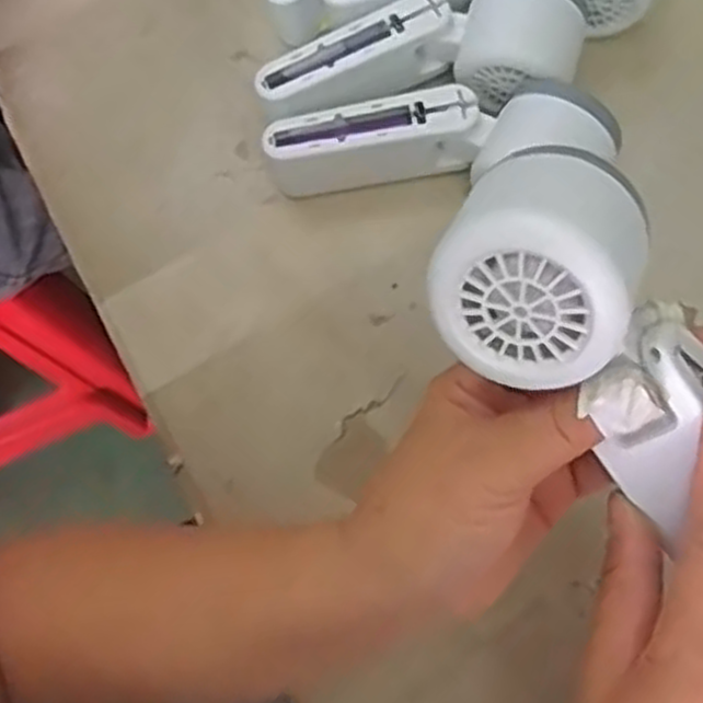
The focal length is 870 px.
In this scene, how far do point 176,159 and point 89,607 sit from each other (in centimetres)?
23.7

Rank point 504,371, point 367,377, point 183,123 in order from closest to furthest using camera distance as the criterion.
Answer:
1. point 504,371
2. point 367,377
3. point 183,123

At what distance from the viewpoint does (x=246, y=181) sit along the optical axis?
1.501 ft

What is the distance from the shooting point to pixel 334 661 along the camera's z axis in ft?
1.008

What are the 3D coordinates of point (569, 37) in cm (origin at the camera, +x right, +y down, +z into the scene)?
(10.6, -15.2, 40.7)

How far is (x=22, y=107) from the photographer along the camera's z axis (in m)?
0.483

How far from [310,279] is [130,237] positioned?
0.321 ft

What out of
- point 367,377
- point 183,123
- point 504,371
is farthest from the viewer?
point 183,123

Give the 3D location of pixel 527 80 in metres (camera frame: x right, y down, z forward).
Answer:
(0.086, -0.132, 0.413)

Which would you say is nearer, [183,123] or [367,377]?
[367,377]

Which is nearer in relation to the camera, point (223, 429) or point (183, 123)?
point (223, 429)

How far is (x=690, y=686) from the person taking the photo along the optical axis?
0.727 feet

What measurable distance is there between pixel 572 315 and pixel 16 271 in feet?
1.712

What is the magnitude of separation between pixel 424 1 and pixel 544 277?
0.252 meters

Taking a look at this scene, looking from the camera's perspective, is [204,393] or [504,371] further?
[204,393]

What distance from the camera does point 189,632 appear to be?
0.316 m

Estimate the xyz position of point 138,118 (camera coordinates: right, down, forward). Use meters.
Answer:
(-0.115, -0.128, 0.479)

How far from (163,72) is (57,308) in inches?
21.91

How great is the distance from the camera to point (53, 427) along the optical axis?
103.1 centimetres

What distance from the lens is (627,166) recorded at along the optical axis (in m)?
0.434

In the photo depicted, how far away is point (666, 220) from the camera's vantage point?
0.427m

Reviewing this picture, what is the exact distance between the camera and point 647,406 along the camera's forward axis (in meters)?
0.243

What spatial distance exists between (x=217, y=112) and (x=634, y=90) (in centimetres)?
22.1
